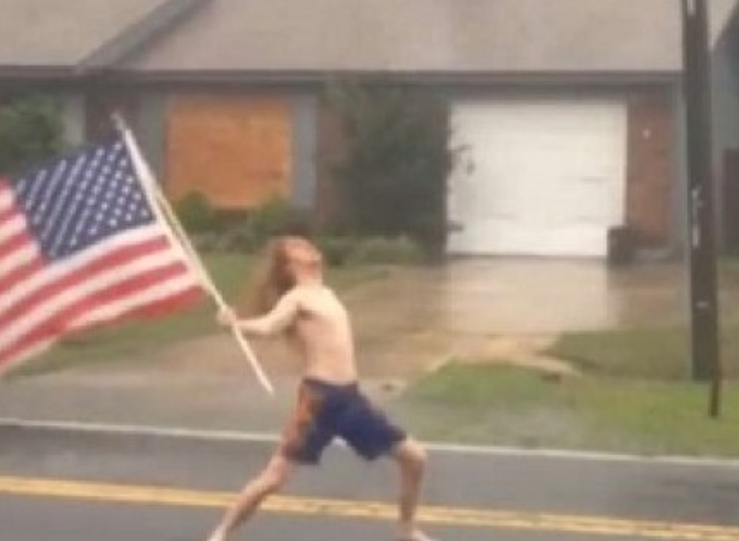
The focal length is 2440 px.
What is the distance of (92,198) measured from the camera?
11.3 meters

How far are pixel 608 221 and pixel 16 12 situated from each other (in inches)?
415

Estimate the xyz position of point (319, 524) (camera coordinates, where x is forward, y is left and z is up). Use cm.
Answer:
(1238, 25, -129)

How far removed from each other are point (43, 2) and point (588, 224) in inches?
400

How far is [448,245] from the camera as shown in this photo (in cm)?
3365

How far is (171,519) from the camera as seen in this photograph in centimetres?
1250

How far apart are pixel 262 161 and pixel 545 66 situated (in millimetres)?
4270

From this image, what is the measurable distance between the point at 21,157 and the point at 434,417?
17.5 m

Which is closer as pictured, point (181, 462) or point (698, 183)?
point (181, 462)

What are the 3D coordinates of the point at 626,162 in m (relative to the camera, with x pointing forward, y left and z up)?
(33.29, -3.49, 1.46)

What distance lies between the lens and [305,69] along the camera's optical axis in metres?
34.4

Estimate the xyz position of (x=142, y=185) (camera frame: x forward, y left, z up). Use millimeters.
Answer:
(11413, 1066, 400)

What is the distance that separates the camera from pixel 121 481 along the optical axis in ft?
45.6

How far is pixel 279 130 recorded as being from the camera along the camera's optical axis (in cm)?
3470

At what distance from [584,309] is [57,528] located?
14066mm

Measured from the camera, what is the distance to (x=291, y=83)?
114ft

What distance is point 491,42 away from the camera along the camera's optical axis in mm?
34835

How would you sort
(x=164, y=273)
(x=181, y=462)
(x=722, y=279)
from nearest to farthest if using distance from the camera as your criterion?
(x=164, y=273) → (x=181, y=462) → (x=722, y=279)

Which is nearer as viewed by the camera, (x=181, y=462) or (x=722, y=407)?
(x=181, y=462)

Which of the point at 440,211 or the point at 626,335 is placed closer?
the point at 626,335

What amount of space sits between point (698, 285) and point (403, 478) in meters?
7.98

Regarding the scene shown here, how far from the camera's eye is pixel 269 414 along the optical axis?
57.1ft

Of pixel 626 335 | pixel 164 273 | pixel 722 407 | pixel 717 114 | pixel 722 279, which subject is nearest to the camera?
pixel 164 273
